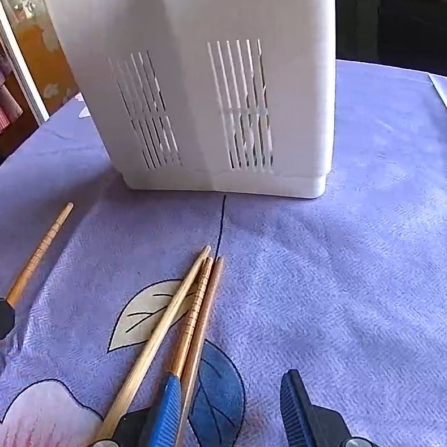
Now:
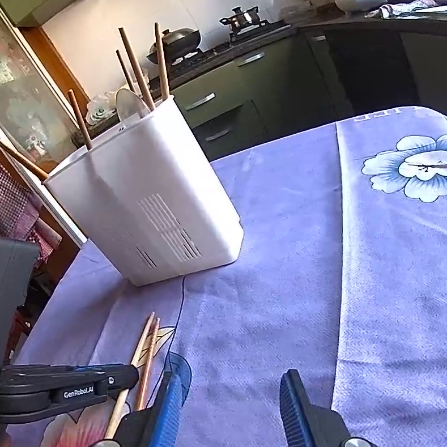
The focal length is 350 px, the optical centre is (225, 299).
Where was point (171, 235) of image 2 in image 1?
[239, 120]
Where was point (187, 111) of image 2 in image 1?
hidden
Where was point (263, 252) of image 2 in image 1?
[364, 200]
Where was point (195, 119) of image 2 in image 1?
hidden
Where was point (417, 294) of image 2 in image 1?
out of view
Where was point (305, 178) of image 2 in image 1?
[406, 119]
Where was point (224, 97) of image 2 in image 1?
hidden
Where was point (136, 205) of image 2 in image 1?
[203, 48]
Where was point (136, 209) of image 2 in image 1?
[198, 56]
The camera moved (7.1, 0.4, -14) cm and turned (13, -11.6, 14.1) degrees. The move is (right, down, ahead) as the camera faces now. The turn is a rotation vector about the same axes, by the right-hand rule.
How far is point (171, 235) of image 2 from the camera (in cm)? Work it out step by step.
In image 1: (239, 120)
Lens distortion: too large to triangulate
Depth by eye ~ 30.9 cm
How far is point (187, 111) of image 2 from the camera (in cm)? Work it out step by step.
In image 1: hidden, so can't triangulate
Depth by eye ~ 146.8 cm
